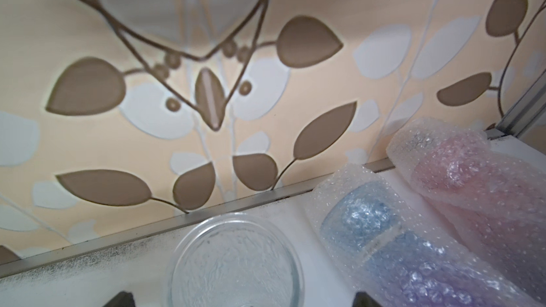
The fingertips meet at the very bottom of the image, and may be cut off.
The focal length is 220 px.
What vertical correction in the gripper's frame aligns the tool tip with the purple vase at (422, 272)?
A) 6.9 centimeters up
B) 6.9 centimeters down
B
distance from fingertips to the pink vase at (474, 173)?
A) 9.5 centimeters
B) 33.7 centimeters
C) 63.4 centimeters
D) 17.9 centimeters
B
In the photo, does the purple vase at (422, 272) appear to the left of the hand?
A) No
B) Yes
A
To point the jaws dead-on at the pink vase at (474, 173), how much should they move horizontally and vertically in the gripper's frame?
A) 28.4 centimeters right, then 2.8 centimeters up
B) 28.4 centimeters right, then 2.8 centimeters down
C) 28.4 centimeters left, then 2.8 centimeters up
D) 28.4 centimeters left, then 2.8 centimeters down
B
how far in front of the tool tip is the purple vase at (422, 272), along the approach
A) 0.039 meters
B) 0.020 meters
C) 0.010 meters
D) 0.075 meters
D
